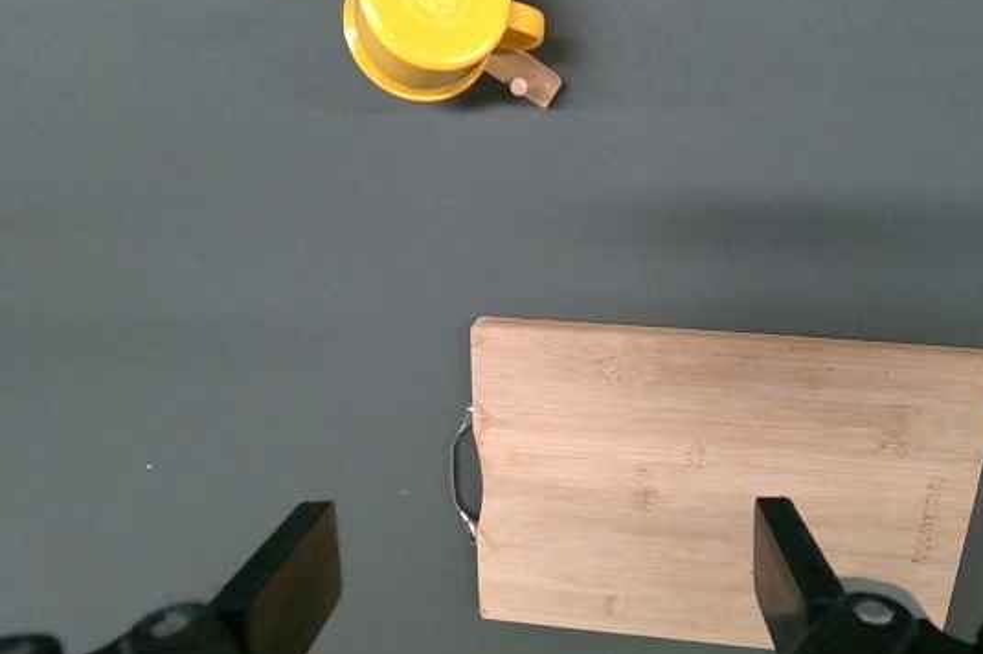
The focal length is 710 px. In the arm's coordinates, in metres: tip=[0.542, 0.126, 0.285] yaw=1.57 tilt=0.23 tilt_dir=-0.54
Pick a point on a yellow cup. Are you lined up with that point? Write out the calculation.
Yellow cup: at (430, 6)
Spot straight below the gripper: (631, 244)
Offset right in the picture ~ -0.080 m
Offset up in the picture ~ 0.133 m
Picture right, in the arm's axes = (cos(yaw), sin(yaw)) = (cos(1.57), sin(1.57)) = (0.001, 1.000)
Picture up, in the arm's axes = (-sin(yaw), cos(yaw)) = (-1.000, 0.001)
Move = offset right * picture right + offset up * picture up = -0.080 * (0.001, 1.000) + 0.133 * (-1.000, 0.001) = (-0.133, -0.080) m
Target = tip + move = (0.542, 0.126) + (-0.133, -0.080) = (0.409, 0.046) m
Distance to move = sqrt((-0.133)**2 + (-0.080)**2) = 0.155 m
Lined up (within 0.02 m)? 0.155 >= 0.02, so no
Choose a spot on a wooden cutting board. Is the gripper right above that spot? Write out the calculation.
Wooden cutting board: at (631, 441)
Spot straight below the gripper: (631, 244)
Offset right in the picture ~ 0.000 m
Offset up in the picture ~ -0.131 m
Picture right, in the arm's axes = (cos(yaw), sin(yaw)) = (cos(1.57), sin(1.57)) = (0.001, 1.000)
Picture up, in the arm's axes = (-sin(yaw), cos(yaw)) = (-1.000, 0.001)
Move = offset right * picture right + offset up * picture up = 0.000 * (0.001, 1.000) + (-0.131) * (-1.000, 0.001) = (0.131, 0.000) m
Target = tip + move = (0.542, 0.126) + (0.131, 0.000) = (0.673, 0.126) m
Distance to move = sqrt(0.131**2 + 0.000**2) = 0.131 m
Lined up (within 0.02 m)? 0.131 >= 0.02, so no
